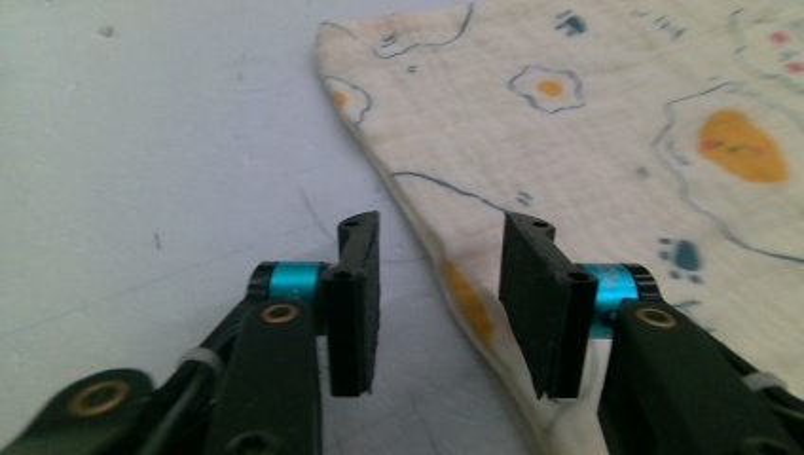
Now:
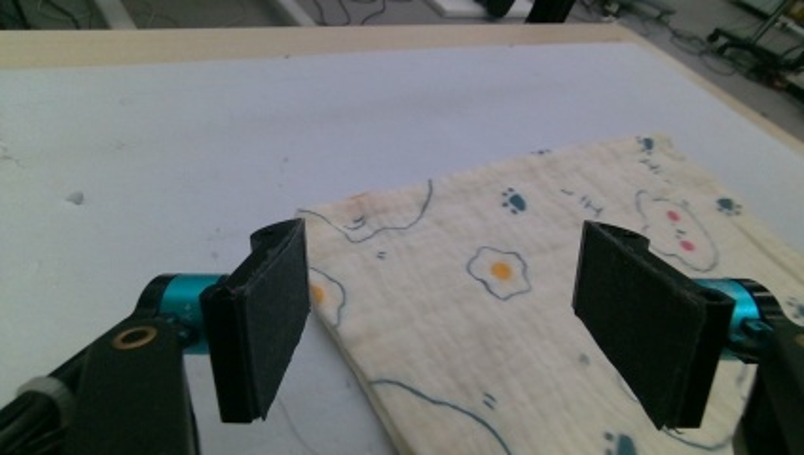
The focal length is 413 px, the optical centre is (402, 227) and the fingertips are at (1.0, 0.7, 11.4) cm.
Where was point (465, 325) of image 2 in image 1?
[504, 131]
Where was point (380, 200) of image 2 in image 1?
[412, 18]
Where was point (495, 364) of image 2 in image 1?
[536, 167]
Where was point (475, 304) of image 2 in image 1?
[516, 115]
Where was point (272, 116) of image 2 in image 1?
out of view
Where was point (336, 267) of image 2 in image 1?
[362, 77]
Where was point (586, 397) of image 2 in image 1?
[641, 207]
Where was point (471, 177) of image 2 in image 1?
[520, 0]
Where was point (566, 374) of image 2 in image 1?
[618, 184]
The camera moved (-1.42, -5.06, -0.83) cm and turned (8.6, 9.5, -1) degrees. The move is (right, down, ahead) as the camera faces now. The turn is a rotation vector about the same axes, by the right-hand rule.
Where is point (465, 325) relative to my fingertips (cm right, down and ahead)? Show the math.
In image 1: (504, 131)
Lens distortion: small
Corrected for the turn = (504, 131) rotated by (-8.6, -9.5, 1) degrees = (433, 197)
Parallax in y = 197 − 325 = -128 px
Pixels from centre = 197 − 227 = -30 px
Depth = (focal length × move down − pixels from centre × move ahead) ÷ parallax = (413 × (-5.06) − (-30) × (-0.83)) ÷ (-128) = (-2089.78 − 24.9) ÷ (-128) = -2114.68 ÷ (-128) = 16.5 cm
Right of the camera = (x − centre x) × depth ÷ focal length = (465 − 402) × 16.5 ÷ 413 = 2.5 cm
Down from the camera = (y − centre y) × depth ÷ focal length = (325 − 227) × 16.5 ÷ 413 = 3.9 cm
Offset = (right, down, depth) − fingertips = (2.5, 3.9, 16.5) − (1.0, 0.7, 11.4) = (1.5, 3.2, 5.1) cm
Between the fingers? no
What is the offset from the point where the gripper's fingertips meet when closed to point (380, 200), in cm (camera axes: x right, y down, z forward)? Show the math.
In image 1: (412, 18)
Lens distortion: small
Corrected for the turn = (412, 18) rotated by (-8.6, -9.5, 1) degrees = (347, 89)
Parallax in y = 89 − 200 = -111 px
Pixels from centre = 89 − 227 = -138 px
Depth = (focal length × move down − pixels from centre × move ahead) ÷ parallax = (413 × (-5.06) − (-138) × (-0.83)) ÷ (-111) = (-2089.78 − 114.54) ÷ (-111) = -2204.32 ÷ (-111) = 19.9 cm
Right of the camera = (x − centre x) × depth ÷ focal length = (380 − 402) × 19.9 ÷ 413 = -1.1 cm
Down from the camera = (y − centre y) × depth ÷ focal length = (200 − 227) × 19.9 ÷ 413 = -1.3 cm
Offset = (right, down, depth) − fingertips = (-1.1, -1.3, 19.9) − (1.0, 0.7, 11.4) = (-2.1, -2.0, 8.5) cm
Between the fingers? no
